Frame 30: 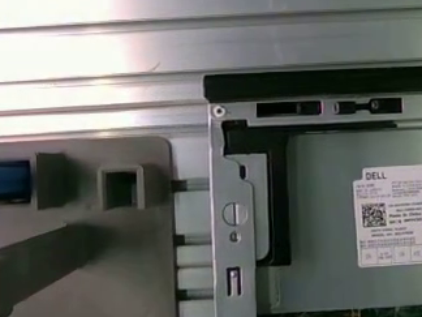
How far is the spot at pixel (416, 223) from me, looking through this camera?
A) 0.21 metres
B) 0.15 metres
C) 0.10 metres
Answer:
A
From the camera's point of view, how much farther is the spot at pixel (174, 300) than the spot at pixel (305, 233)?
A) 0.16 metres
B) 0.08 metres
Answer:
A
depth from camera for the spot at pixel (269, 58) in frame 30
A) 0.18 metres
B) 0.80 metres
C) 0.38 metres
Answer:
C
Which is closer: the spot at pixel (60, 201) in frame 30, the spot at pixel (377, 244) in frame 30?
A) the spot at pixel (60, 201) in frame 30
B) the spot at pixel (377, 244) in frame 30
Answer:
B
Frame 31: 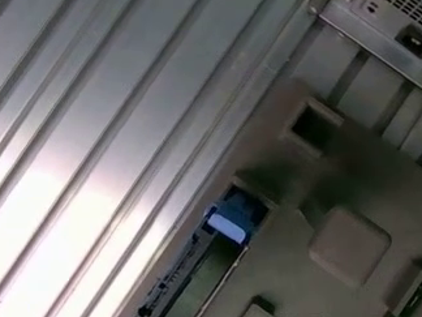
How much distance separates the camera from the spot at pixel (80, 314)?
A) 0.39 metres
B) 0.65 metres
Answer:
A
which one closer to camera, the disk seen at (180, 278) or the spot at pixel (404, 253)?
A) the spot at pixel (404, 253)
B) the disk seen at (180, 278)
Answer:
B
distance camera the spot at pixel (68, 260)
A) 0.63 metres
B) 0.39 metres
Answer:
B
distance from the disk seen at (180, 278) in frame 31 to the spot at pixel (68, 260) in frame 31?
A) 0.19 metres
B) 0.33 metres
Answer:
A
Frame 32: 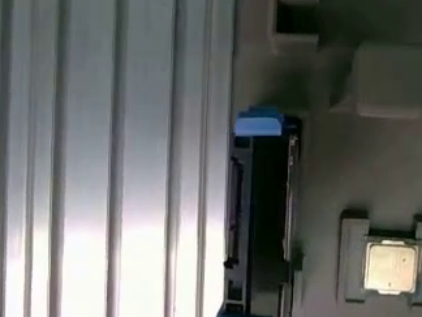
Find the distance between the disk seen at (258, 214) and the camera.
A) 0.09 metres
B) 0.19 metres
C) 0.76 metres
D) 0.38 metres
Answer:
B
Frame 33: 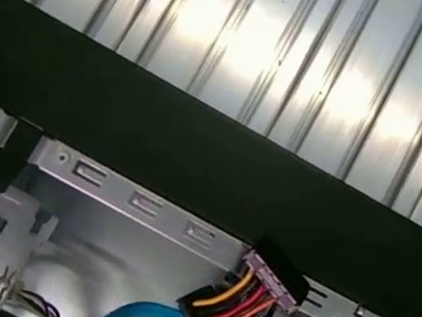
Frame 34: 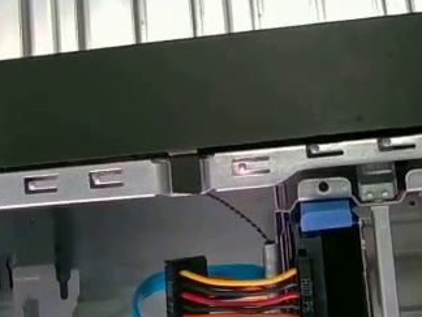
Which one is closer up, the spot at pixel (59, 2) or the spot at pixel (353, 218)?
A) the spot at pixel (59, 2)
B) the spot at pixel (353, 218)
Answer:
B
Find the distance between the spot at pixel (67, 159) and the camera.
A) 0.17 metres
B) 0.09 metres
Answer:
A
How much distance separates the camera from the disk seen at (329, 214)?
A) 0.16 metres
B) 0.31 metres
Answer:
A
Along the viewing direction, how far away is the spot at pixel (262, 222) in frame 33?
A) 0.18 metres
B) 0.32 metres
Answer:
A
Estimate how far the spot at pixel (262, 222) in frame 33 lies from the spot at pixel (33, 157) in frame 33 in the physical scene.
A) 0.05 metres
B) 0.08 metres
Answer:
B
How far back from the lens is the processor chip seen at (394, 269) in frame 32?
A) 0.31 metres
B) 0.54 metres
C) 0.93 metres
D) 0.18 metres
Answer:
A
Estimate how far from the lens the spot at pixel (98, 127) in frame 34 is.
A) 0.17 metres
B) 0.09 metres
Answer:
A
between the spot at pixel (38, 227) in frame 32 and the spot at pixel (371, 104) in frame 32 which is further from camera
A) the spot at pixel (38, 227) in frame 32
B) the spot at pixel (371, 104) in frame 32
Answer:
A
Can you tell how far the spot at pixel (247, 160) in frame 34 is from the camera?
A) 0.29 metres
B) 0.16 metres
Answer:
B
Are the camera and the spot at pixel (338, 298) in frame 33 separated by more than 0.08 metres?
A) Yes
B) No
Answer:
A
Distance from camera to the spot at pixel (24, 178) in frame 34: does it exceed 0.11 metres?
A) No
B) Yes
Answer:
B
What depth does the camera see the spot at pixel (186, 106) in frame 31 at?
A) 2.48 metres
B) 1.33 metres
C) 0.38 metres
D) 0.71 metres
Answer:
C
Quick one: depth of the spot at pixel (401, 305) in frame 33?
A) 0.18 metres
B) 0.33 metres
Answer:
A
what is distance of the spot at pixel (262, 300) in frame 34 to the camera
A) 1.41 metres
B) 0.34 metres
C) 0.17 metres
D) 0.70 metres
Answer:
C
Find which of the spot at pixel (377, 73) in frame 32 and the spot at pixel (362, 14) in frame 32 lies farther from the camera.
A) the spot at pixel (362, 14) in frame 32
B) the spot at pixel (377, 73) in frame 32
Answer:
A
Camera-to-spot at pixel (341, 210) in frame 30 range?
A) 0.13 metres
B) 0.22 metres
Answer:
B
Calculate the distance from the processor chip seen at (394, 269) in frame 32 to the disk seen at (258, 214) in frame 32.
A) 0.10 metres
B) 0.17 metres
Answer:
B
